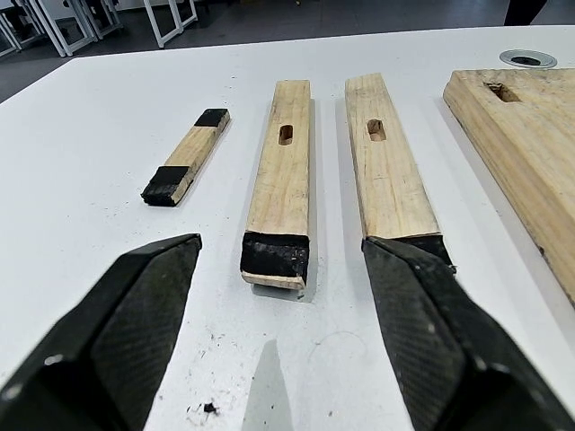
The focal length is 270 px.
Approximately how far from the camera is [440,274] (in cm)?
6.5

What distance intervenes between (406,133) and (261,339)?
8.22 inches

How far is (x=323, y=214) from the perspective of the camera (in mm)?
180

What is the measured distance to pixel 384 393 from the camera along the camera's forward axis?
4.37 inches

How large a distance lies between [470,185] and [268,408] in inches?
7.27

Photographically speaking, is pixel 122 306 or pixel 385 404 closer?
pixel 122 306

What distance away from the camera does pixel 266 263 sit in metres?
0.136

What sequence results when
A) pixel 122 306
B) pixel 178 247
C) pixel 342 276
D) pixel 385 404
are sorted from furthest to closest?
pixel 342 276 > pixel 385 404 > pixel 178 247 > pixel 122 306

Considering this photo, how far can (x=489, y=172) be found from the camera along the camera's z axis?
0.194m

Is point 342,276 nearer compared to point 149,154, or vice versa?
point 342,276

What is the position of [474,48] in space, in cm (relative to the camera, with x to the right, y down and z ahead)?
(24.1, -23.6, 35.1)

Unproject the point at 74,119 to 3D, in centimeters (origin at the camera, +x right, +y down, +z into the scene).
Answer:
(-24.6, -12.7, 31.1)

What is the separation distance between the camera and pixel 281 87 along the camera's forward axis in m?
0.275

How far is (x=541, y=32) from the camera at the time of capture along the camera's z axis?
37.2cm

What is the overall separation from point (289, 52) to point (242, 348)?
0.416m

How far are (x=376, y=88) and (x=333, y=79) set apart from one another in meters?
0.090

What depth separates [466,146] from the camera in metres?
0.217
